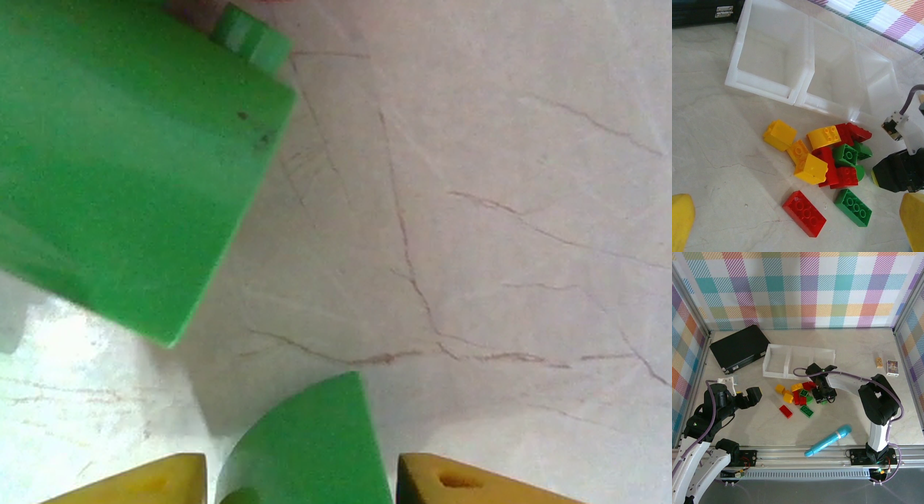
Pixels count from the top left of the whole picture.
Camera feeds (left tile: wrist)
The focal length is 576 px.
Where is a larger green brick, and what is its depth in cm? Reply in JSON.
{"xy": [82, 134], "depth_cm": 5.6}
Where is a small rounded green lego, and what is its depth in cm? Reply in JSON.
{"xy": [316, 498], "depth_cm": 7.7}
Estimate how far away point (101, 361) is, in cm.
9.7
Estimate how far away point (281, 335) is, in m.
0.097
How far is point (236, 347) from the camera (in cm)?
9.7
